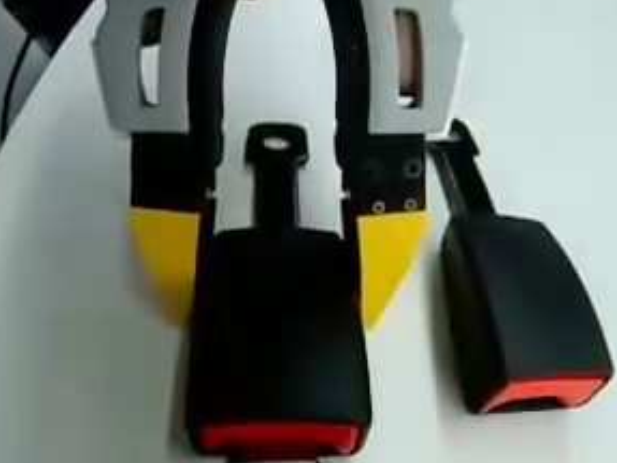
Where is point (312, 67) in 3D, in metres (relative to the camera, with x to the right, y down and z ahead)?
(0.004, -0.103, 0.273)

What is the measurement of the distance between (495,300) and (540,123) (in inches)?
6.97

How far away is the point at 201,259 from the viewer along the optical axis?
0.480ft

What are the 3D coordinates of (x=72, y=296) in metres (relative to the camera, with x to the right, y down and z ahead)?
(-0.094, 0.023, 0.165)

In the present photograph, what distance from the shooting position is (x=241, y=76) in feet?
0.862

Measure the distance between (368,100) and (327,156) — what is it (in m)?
0.093

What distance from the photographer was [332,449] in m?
0.123

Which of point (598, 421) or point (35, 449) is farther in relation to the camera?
point (598, 421)

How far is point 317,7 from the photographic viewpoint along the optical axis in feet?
1.104

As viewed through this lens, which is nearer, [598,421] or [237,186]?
[598,421]

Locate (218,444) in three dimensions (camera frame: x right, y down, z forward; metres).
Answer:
(-0.026, 0.061, 0.119)

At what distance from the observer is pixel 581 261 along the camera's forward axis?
19.7cm

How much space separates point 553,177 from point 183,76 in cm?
20.5

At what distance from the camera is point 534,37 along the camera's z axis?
1.176 ft

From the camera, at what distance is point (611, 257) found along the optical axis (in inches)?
7.93

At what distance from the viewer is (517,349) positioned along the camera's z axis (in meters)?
0.131

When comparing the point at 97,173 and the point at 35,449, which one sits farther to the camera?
the point at 97,173

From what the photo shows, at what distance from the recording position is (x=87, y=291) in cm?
16.6

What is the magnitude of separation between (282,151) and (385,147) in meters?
0.084

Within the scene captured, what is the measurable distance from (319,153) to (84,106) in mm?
143

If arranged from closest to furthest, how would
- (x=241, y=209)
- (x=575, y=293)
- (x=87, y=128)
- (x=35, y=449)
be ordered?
(x=35, y=449)
(x=575, y=293)
(x=241, y=209)
(x=87, y=128)

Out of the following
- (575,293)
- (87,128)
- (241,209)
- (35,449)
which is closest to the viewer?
(35,449)

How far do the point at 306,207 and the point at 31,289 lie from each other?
0.404 ft
